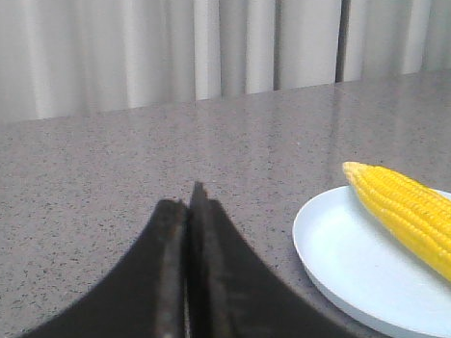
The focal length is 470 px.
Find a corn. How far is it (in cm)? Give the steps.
Location: (441, 231)
Edges: (411, 250), (450, 201)
Size in the image = sqrt((450 - 411)^2 + (250 - 201)^2) = 63 px
Physical size ≈ 4.9 cm
Distance = focal length * physical size / size in the image = 470 * 4.9 / 63 = 36.6 cm
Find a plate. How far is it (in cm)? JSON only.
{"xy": [351, 257], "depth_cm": 37.6}
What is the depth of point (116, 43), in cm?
70.0
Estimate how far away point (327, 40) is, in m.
0.779
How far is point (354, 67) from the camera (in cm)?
82.1
